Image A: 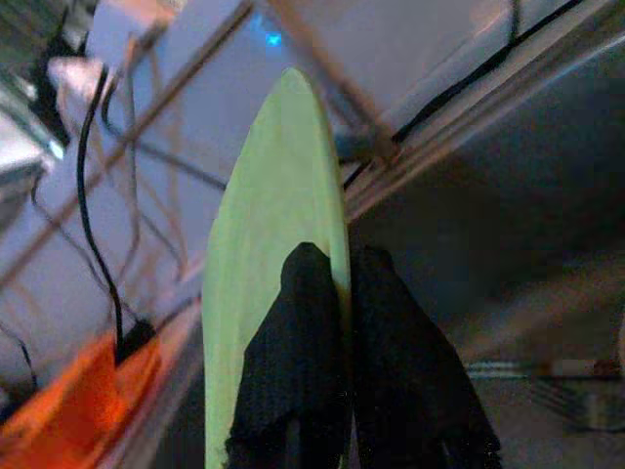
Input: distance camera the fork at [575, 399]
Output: 0.289 meters.
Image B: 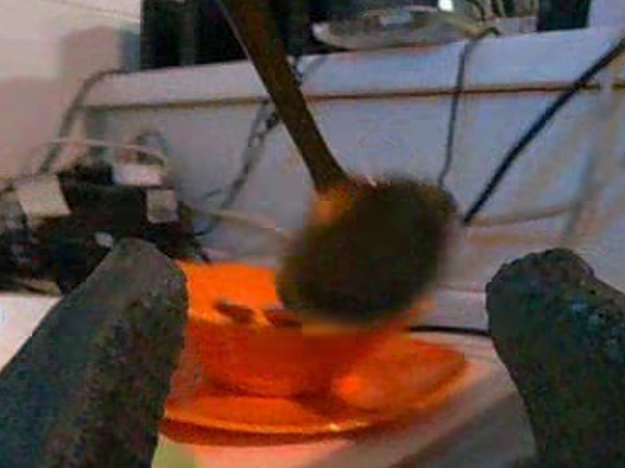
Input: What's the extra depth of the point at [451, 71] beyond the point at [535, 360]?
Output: 0.443 meters.
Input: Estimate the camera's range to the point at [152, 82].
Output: 0.790 meters.
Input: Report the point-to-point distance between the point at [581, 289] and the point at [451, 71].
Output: 0.475 meters.
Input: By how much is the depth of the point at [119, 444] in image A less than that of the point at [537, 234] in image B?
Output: 0.174 meters.
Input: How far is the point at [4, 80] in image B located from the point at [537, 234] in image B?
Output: 0.644 meters.
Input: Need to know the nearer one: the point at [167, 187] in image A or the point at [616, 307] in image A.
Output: The point at [616, 307] in image A.
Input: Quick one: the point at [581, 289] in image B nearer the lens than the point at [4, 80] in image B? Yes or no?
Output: Yes.
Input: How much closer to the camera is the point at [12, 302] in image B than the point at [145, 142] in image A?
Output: 0.101 meters.
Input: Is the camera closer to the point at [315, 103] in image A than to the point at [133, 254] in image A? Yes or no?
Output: Yes.
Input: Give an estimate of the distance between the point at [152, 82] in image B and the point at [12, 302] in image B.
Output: 0.501 meters.
